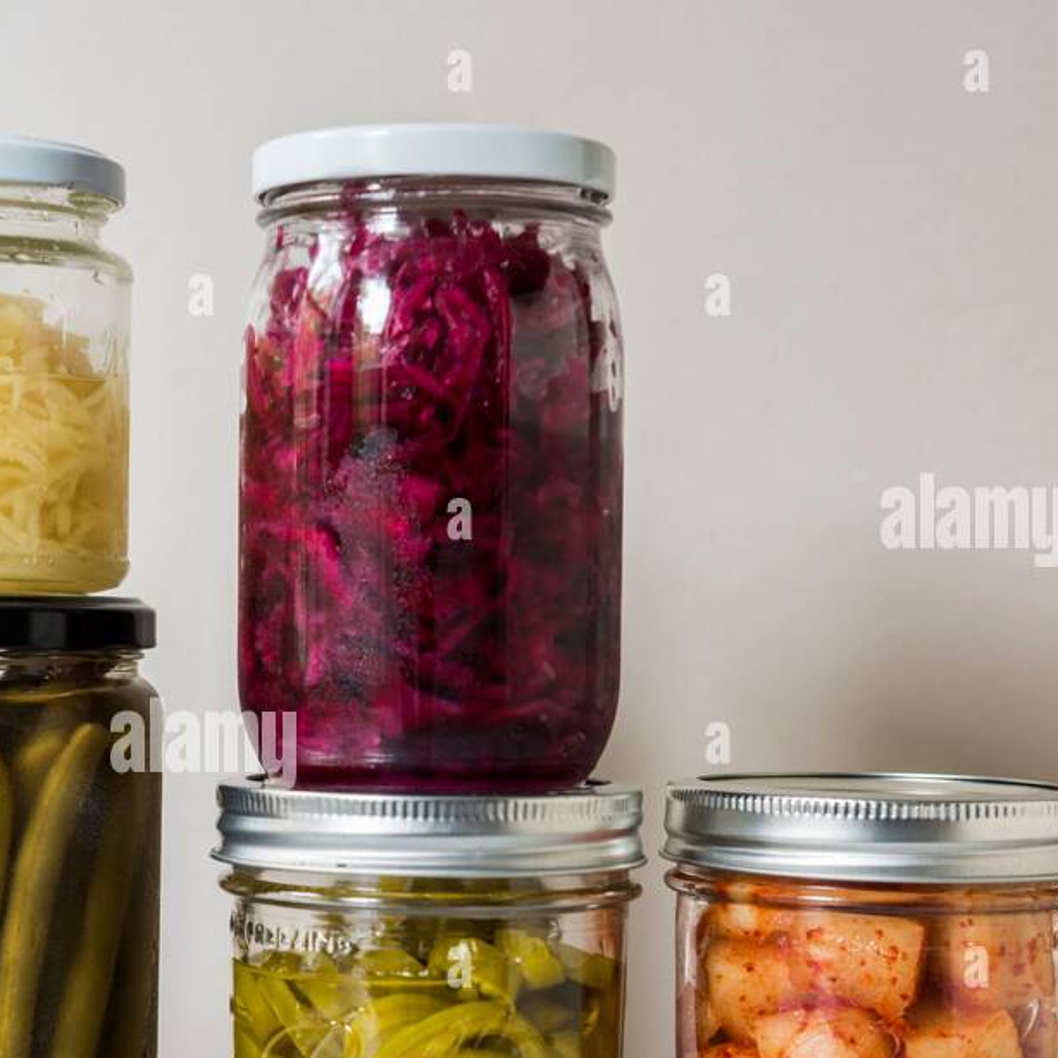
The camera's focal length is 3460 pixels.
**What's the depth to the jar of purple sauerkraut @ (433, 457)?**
71.9 cm

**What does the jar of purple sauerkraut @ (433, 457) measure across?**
7.9 cm

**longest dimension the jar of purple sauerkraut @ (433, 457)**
13.9 cm

